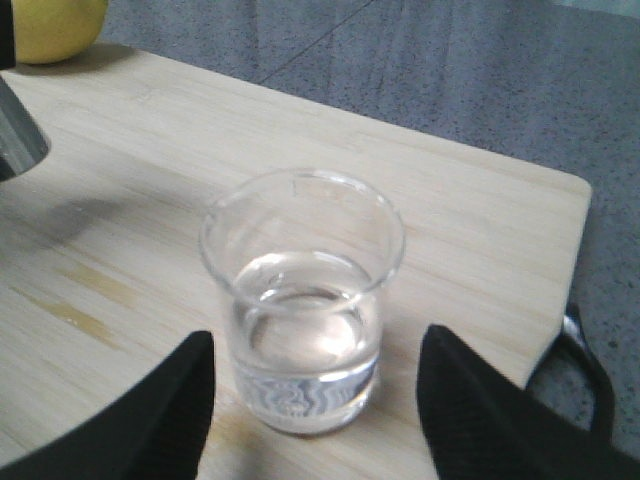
Input: Range to the point at (526, 410), in m? Format: JSON
Output: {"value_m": 0.080}
Input: Depth estimate for the point at (430, 83), please. In m, please. Format: JSON
Output: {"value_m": 0.358}
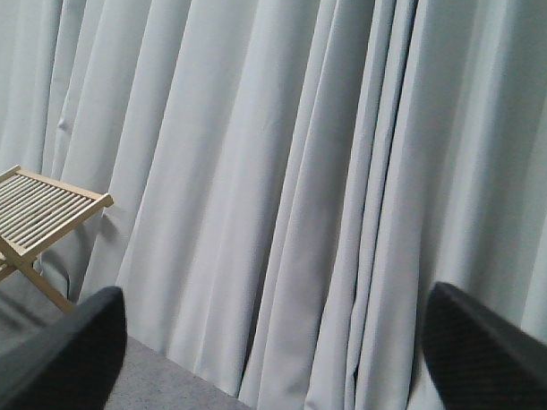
Input: Range to the point at (132, 121), in m? Format: JSON
Output: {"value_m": 0.935}
Input: Depth estimate for the point at (516, 131), please. In m, please. Format: JSON
Output: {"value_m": 0.556}
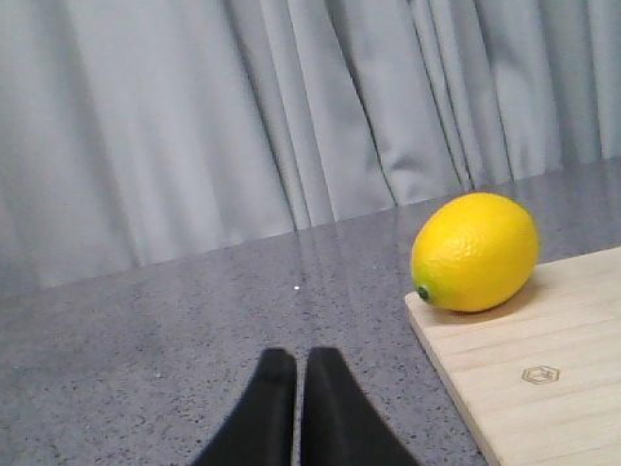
Input: Range to the point at (186, 445), in m? Format: JSON
Output: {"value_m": 0.347}
Input: Depth estimate for the point at (31, 247), please. In m, please. Format: JSON
Output: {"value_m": 0.728}
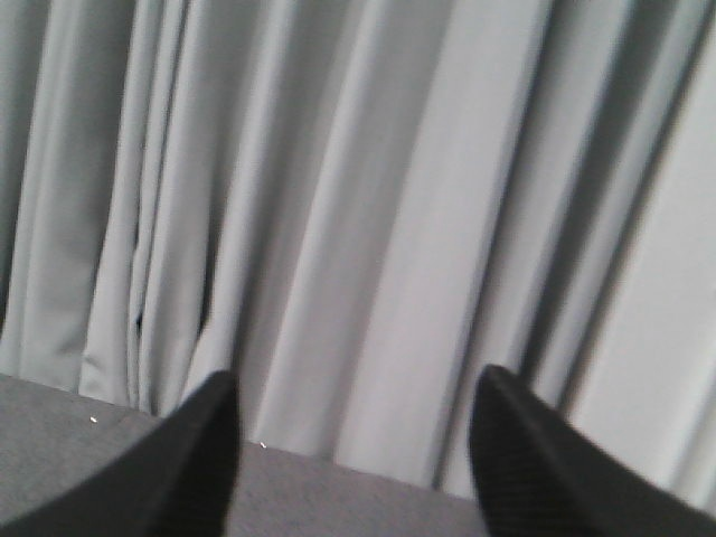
Input: Range to the point at (280, 496), in m? Format: JSON
Output: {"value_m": 0.629}
Input: Depth estimate for the point at (326, 198), please. In m, please. Format: JSON
Output: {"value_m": 0.654}
